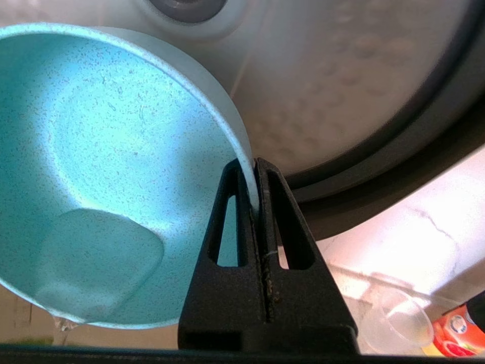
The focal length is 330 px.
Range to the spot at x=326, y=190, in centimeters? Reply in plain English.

The range from the camera to the spot at x=326, y=190 is 18.1 cm.

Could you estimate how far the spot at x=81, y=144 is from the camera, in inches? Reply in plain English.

From the viewpoint of this photo, the spot at x=81, y=144 is 6.2 in away.

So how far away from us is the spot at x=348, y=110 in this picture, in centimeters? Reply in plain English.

From the viewpoint of this photo, the spot at x=348, y=110 is 15.1 cm away.

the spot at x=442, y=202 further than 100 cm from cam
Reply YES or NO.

NO

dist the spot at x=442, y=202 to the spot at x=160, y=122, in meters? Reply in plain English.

The vector from the spot at x=442, y=202 to the spot at x=160, y=122 has a length of 0.378 m.

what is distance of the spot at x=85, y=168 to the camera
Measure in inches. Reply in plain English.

The camera sees the spot at x=85, y=168 at a depth of 6.5 in.

